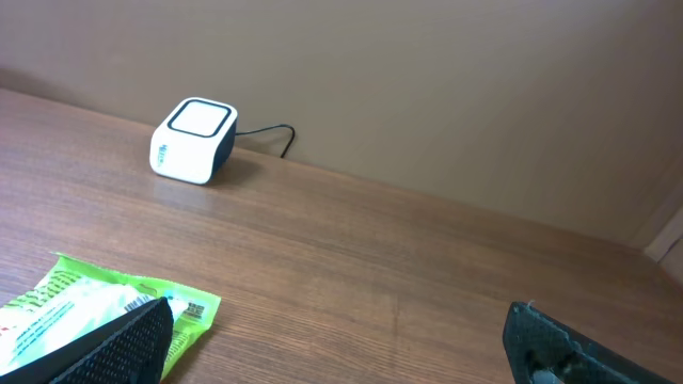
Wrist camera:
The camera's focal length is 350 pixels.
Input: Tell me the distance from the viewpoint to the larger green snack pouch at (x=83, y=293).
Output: Around 0.251 m.
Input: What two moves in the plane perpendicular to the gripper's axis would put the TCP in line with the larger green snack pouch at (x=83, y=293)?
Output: To line the gripper up with the larger green snack pouch at (x=83, y=293) in its own frame, it should move 0.187 m to the left and 0.102 m down.
